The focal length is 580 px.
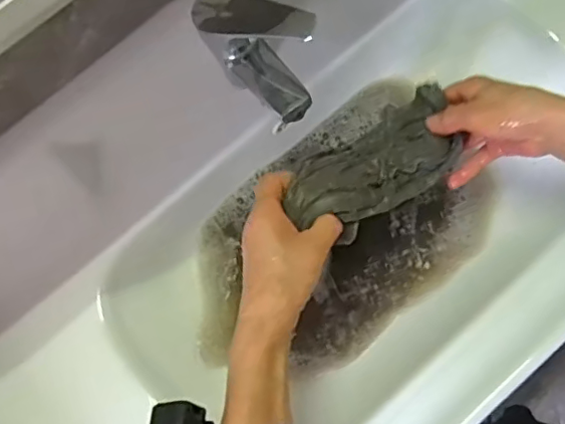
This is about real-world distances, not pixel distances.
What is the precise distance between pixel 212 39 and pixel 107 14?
94 millimetres

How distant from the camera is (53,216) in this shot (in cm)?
60.5

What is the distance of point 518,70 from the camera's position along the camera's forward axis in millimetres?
600

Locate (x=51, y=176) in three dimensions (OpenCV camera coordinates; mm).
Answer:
(-218, -35, 598)

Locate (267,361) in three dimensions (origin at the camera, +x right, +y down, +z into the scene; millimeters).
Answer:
(-8, 102, 405)

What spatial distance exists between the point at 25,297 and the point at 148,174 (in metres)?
0.167

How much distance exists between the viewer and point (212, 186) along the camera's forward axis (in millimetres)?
681

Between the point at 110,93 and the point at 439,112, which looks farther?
the point at 110,93

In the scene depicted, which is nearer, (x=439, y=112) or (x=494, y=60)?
(x=439, y=112)

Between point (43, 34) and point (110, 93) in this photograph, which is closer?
point (43, 34)

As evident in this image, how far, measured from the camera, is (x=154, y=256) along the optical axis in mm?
650

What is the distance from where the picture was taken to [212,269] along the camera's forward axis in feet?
2.257

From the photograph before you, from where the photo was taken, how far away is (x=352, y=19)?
2.164 ft

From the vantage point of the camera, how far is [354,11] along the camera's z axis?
0.655m

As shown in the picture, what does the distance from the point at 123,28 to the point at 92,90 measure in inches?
2.97

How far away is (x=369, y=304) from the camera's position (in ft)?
2.116

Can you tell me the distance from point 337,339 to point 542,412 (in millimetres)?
963

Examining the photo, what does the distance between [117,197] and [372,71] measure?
1.051 ft

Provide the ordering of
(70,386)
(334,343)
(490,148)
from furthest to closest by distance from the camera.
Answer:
(334,343) > (70,386) > (490,148)

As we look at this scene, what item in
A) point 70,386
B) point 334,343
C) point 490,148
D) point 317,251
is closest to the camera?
point 317,251

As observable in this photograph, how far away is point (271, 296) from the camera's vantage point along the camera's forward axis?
1.368 ft

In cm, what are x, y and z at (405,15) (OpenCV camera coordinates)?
(14.6, -23.0, 65.6)

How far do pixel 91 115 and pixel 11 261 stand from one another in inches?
6.26
